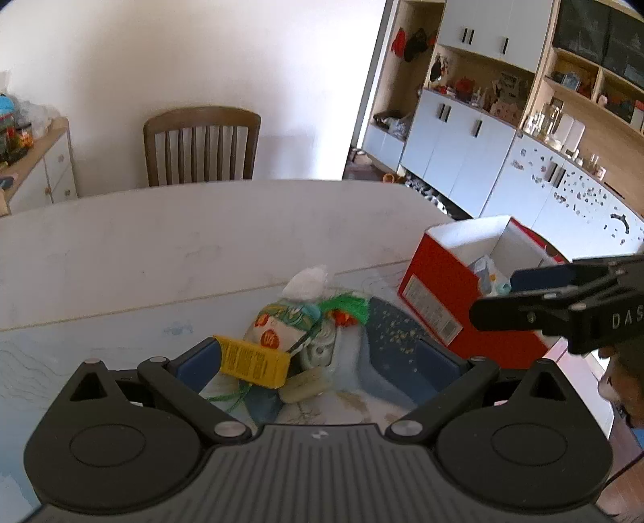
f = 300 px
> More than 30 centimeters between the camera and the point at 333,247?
yes
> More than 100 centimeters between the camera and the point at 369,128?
yes
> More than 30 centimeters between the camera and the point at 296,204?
yes
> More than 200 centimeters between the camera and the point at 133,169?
no
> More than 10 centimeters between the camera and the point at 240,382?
yes
